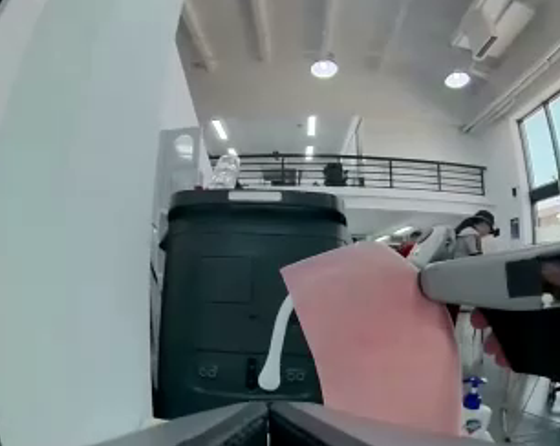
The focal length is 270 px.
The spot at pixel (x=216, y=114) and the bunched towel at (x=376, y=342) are 6.72 m apart.
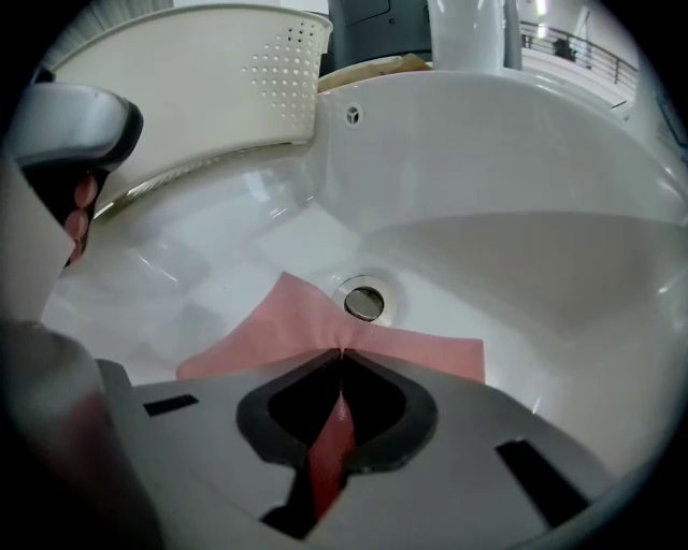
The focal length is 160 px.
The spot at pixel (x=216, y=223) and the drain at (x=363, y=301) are 0.20 m apart.
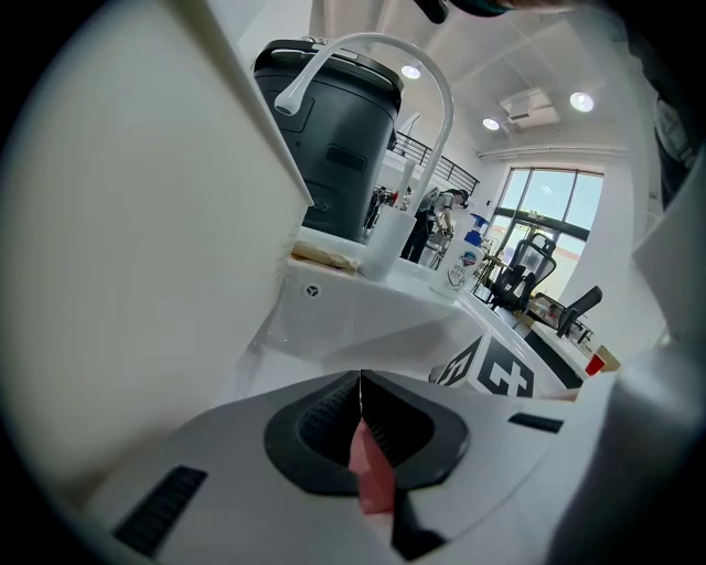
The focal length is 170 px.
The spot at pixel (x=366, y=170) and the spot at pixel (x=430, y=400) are 0.58 m apart.
